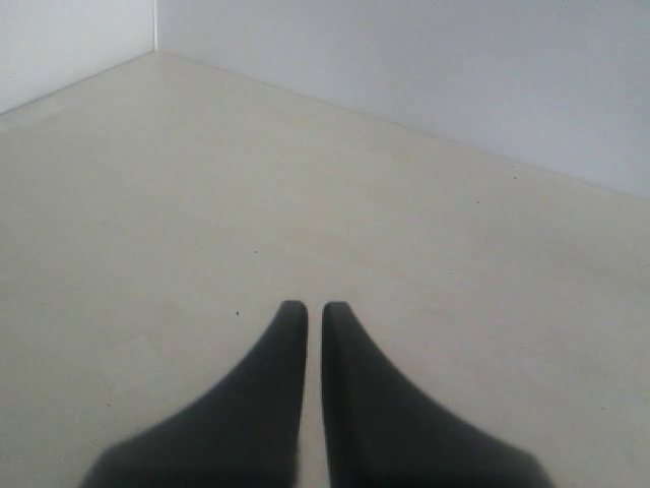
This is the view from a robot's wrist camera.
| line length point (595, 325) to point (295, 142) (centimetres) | 36 |
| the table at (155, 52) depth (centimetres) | 74 |
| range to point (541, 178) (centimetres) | 62 |
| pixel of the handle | not in this picture |
